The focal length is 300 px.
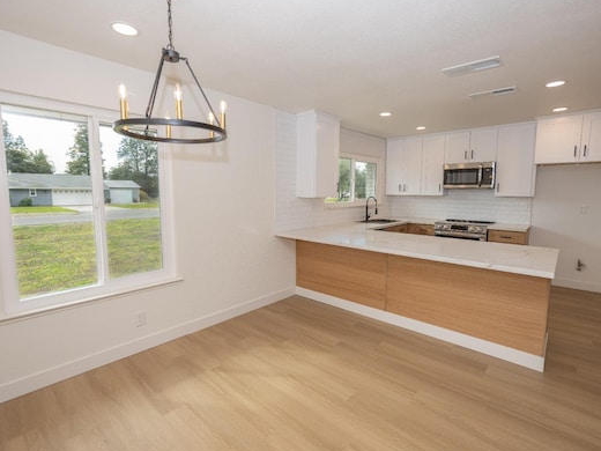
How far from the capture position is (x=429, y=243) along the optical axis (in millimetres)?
3148

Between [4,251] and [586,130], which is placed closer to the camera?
[4,251]

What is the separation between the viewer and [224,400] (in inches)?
85.2

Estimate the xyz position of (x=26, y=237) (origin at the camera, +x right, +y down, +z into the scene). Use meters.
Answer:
(-2.01, 0.09, 2.26)

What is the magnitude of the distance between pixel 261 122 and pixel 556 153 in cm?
389

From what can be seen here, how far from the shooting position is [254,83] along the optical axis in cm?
292

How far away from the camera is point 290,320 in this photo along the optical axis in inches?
137

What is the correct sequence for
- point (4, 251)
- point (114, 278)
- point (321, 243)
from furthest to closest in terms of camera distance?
point (321, 243) > point (114, 278) > point (4, 251)

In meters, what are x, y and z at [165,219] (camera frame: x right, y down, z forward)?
(-1.29, -0.07, 2.94)

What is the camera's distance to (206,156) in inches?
123

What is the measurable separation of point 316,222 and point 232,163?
5.46 ft

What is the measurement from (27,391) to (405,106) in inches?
172

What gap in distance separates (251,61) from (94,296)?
229cm

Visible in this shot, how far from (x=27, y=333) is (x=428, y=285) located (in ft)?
11.1

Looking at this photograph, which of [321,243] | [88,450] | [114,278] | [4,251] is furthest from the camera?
[321,243]

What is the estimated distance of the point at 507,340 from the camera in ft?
8.56

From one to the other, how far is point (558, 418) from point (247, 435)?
6.55 ft

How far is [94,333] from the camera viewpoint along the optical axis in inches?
99.5

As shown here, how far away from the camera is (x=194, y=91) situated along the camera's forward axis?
2974mm

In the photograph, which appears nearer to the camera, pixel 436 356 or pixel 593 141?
pixel 436 356

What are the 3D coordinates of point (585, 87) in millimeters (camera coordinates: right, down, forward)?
(2759, -1341, 2873)

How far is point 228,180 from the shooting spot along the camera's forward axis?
3342 millimetres

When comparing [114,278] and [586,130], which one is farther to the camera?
[586,130]
